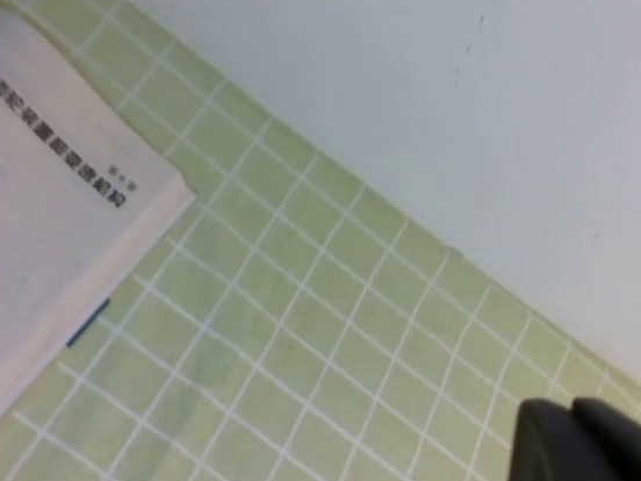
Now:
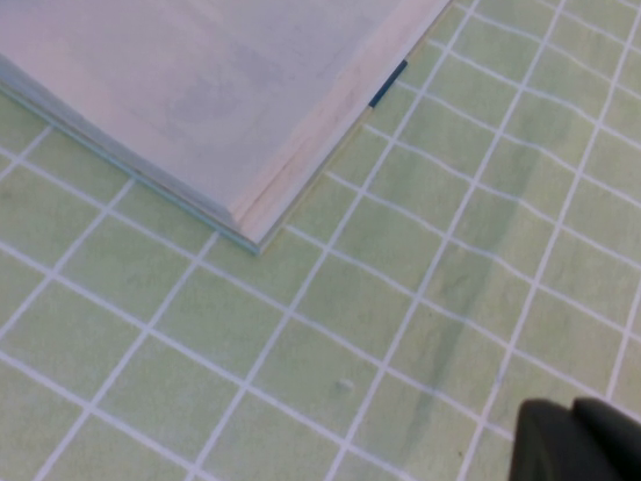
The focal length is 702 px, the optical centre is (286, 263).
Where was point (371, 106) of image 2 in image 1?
[67, 345]
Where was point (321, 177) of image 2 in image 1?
[8, 417]
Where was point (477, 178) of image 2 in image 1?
[145, 418]
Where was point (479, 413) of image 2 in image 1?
out of view
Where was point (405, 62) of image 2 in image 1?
[109, 299]
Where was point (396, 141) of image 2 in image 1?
[84, 379]
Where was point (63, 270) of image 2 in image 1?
out of view
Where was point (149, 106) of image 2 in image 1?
out of view
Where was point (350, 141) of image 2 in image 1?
[41, 381]
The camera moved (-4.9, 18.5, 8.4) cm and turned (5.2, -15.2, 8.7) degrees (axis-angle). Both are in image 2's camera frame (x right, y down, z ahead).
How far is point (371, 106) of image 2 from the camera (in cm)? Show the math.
Match in image 1: (67, 345)
Lens distortion: small
Corrected for the turn = (67, 345) rotated by (-5.2, 15.2, -8.7) degrees = (277, 423)
Disparity in y = 423 - 106 = 317 px
Pixels from centre = 423 - 263 = 160 px
Depth = (focal length * move down - pixels from centre * move ahead) / disparity = (702 * 18.5 - 160 * 8.4) / 317 = (12987 - 1344) / 317 = 11643 / 317 = 36.7 cm
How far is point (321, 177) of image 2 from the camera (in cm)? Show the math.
Match in image 1: (8, 417)
Lens distortion: small
Corrected for the turn = (8, 417) rotated by (-5.2, 15.2, -8.7) degrees = (232, 499)
Disparity in y = 499 - 177 = 322 px
Pixels from centre = 499 - 263 = 236 px
Depth = (focal length * move down - pixels from centre * move ahead) / disparity = (702 * 18.5 - 236 * 8.4) / 322 = (12987 - 1982.4) / 322 = 11004.6 / 322 = 34.2 cm
